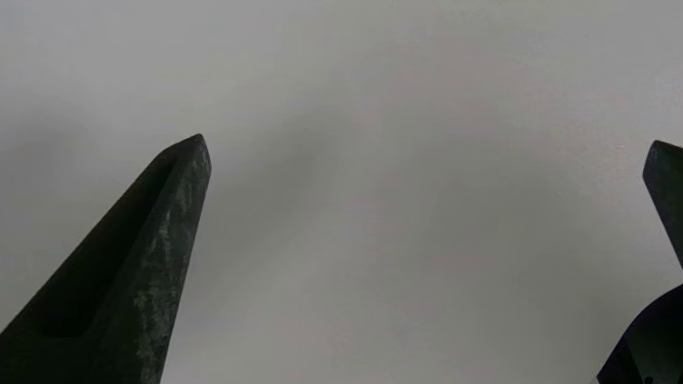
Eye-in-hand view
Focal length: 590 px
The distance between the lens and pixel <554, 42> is 22.6 cm.
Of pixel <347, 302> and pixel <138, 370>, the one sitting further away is pixel <347, 302>.
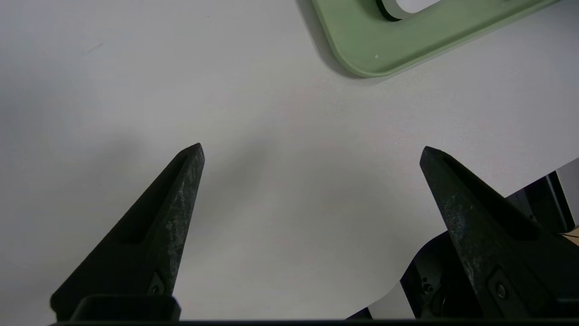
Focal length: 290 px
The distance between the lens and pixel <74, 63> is 18.8 cm.
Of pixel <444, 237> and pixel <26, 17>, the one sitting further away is pixel <444, 237>.
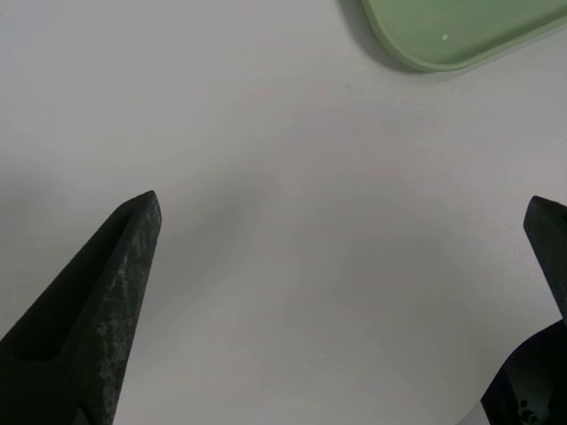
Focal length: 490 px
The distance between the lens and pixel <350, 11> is 22.6 cm.
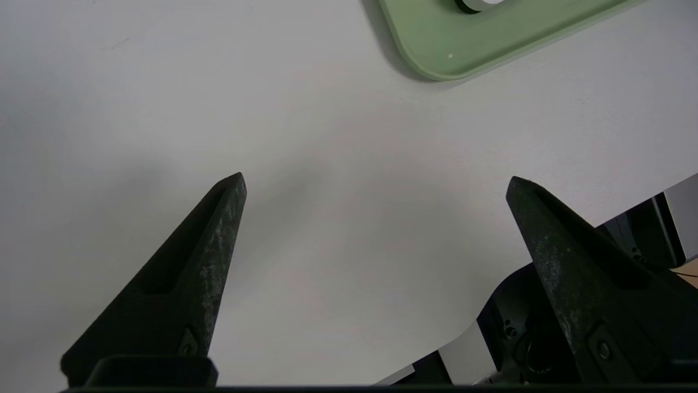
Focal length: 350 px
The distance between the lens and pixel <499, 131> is 24.3 cm.
